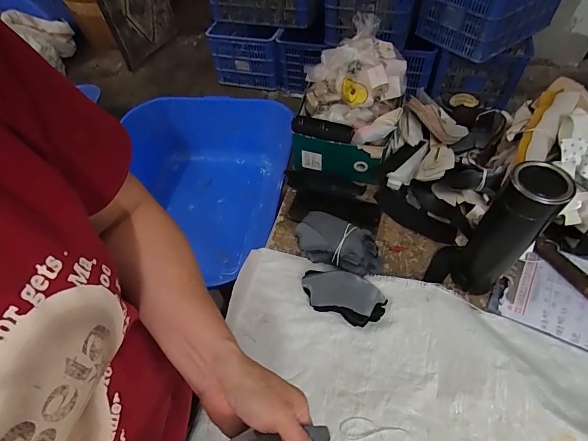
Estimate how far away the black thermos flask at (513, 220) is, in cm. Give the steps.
Opposite edges: (558, 166), (456, 284)
True size ~ 20.7 cm
Apparent size = sqrt((558 - 456)**2 + (284 - 166)**2) = 156 px
Focal length ~ 350 px
Distance = focal length * true size / apparent size = 350 * 20.7 / 156 = 46.4 cm
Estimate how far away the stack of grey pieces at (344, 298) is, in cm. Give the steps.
Opposite edges: (301, 278), (385, 311)
True size ~ 13.6 cm
Apparent size = sqrt((385 - 301)**2 + (311 - 278)**2) = 90 px
Distance = focal length * true size / apparent size = 350 * 13.6 / 90 = 52.9 cm
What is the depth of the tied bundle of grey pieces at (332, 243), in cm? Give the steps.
Opposite edges: (295, 230), (378, 254)
True size ~ 14.1 cm
Apparent size = sqrt((378 - 295)**2 + (254 - 230)**2) = 86 px
Distance = focal length * true size / apparent size = 350 * 14.1 / 86 = 57.4 cm
